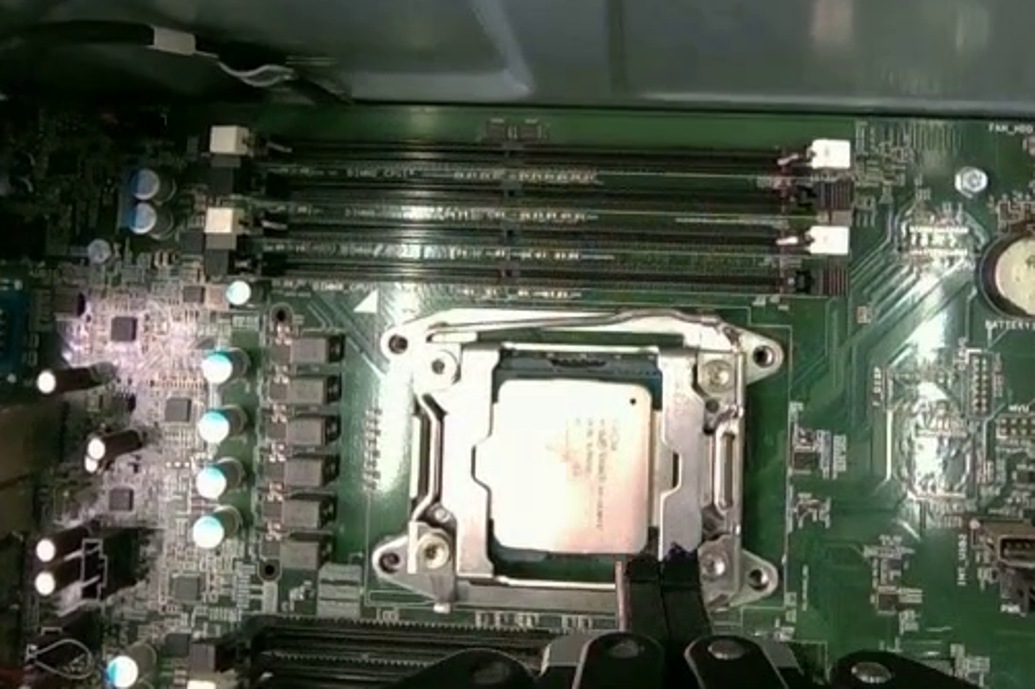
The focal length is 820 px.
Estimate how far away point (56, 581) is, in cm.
20.1
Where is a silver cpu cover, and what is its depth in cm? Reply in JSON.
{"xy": [550, 463], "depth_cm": 20.1}
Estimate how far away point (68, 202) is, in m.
0.22
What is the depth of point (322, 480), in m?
0.20
